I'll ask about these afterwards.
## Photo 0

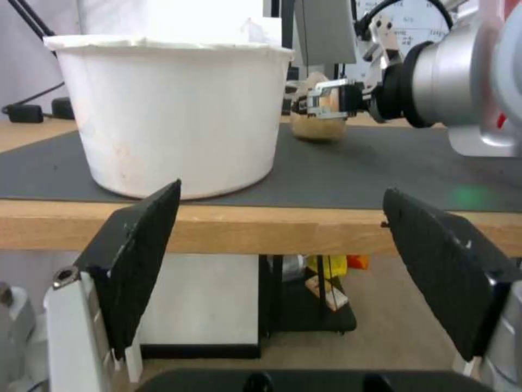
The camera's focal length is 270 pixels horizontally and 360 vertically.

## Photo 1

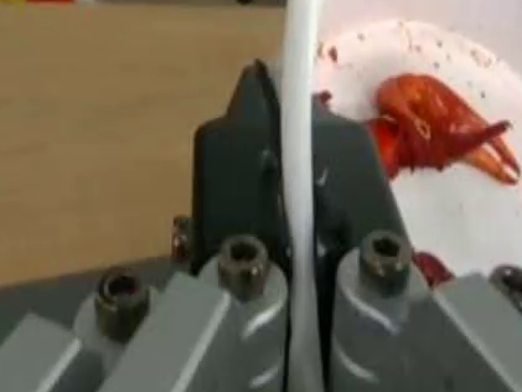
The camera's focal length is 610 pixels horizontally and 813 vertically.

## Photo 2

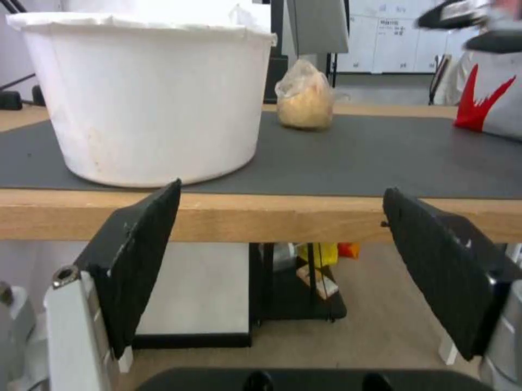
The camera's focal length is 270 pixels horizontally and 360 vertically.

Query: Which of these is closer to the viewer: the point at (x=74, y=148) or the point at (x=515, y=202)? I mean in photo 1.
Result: The point at (x=515, y=202)
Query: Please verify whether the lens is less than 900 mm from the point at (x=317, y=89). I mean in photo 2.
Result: Yes
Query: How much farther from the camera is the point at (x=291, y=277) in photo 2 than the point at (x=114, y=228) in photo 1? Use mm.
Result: 752 mm
